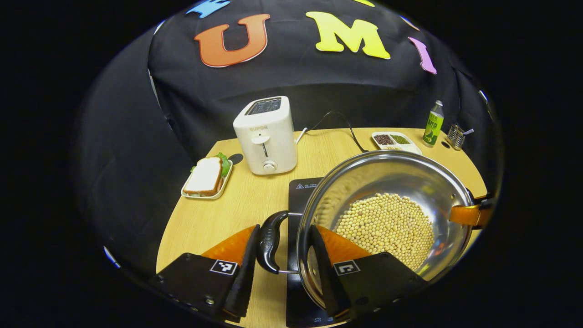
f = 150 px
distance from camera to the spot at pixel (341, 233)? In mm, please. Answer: 165
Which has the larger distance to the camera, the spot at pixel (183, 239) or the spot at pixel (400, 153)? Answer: spot at pixel (183, 239)
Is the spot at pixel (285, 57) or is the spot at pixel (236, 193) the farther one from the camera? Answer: spot at pixel (285, 57)
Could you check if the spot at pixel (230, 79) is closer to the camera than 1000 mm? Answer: yes
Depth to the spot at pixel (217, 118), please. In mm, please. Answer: 502
